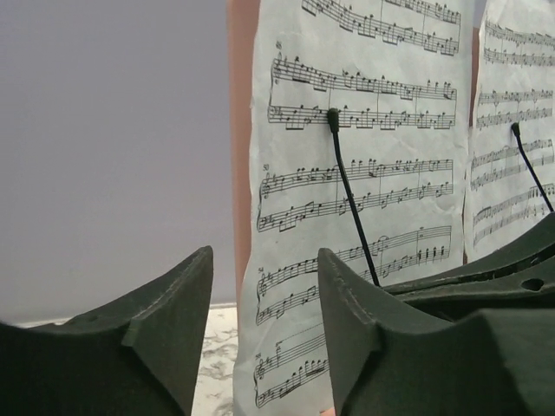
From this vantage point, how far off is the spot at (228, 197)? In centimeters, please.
The depth is 73 cm.

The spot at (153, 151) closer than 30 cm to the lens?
no

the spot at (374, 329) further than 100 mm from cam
no

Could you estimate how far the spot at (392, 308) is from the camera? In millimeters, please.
Approximately 81 mm.

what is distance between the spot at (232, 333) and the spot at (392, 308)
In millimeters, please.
About 783 mm, straight-line.

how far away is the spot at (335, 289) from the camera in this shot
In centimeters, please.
I'd estimate 10 cm.

